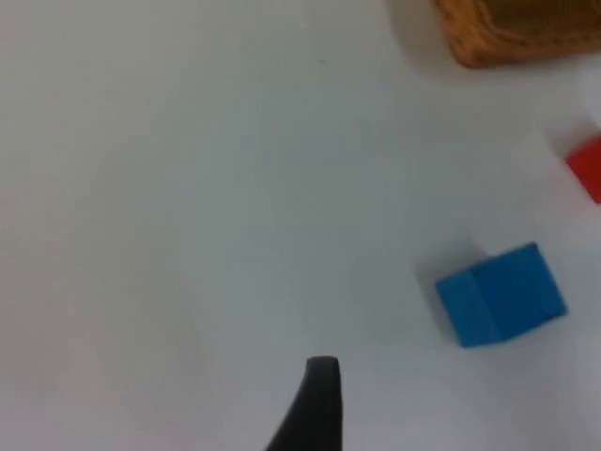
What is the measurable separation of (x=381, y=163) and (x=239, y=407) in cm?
19.1

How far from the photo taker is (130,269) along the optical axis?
348mm

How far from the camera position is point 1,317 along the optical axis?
0.324 metres

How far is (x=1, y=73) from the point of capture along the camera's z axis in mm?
371

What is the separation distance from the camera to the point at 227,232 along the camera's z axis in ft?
1.207

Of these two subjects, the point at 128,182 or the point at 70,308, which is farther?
the point at 128,182

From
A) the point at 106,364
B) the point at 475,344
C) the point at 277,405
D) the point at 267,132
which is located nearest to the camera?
the point at 277,405

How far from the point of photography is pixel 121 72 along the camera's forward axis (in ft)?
1.275

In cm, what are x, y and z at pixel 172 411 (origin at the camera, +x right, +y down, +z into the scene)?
(-7.5, 9.9, 32.8)

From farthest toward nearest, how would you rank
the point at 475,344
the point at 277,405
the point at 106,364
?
the point at 475,344 → the point at 106,364 → the point at 277,405

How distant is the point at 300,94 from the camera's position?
0.412 metres

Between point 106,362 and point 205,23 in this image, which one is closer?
point 106,362

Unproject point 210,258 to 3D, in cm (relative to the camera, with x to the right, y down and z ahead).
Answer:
(-5.8, 1.4, 36.0)

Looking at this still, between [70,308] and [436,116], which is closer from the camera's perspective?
[70,308]

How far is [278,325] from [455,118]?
0.208 m

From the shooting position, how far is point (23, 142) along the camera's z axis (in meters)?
0.359

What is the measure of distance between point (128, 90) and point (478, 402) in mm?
305

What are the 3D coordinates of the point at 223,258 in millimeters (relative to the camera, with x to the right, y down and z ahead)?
(-51, 14, 362)

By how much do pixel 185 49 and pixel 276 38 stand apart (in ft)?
0.219

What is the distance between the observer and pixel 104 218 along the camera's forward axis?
35.5cm

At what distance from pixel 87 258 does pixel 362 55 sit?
0.802 ft

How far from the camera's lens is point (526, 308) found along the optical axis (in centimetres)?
34.1

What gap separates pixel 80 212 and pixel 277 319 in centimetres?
13.7
